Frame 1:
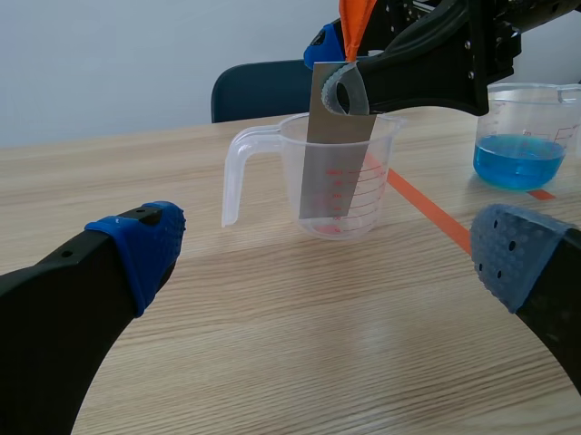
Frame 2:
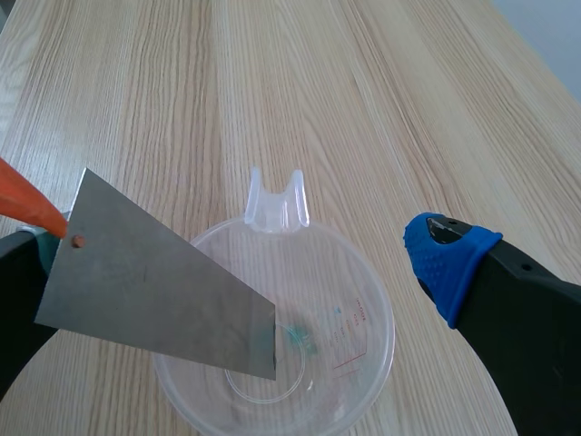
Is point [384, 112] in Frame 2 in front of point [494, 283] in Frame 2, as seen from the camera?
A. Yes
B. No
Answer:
B
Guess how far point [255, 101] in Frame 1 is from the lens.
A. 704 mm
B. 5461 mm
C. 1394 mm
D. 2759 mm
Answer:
A
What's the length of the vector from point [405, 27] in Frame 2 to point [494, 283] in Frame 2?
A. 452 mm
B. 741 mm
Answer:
A
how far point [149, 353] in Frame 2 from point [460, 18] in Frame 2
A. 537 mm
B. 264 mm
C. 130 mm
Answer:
A
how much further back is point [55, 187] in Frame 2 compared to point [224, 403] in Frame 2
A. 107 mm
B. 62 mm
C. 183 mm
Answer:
B
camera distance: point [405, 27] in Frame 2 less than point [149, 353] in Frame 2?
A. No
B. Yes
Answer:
A
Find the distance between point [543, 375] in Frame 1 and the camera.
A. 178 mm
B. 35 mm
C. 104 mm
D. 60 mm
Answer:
A
